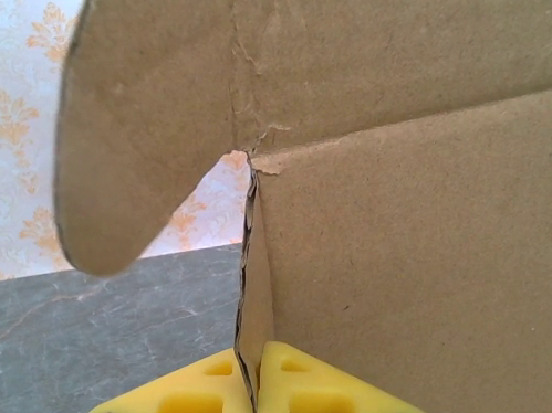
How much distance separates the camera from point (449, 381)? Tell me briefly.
13.1 centimetres from the camera.

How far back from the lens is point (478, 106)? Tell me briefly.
Roughly 10.0 centimetres from the viewpoint.

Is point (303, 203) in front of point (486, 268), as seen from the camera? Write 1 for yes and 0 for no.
1

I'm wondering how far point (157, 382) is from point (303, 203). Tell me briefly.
Somewhere around 4.5 centimetres.

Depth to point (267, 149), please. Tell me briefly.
8.5 centimetres from the camera.

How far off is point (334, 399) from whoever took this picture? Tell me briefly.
Maybe 7.2 centimetres.

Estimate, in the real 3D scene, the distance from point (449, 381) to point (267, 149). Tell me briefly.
approx 9.4 centimetres

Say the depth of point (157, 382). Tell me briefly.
Roughly 7.3 centimetres.

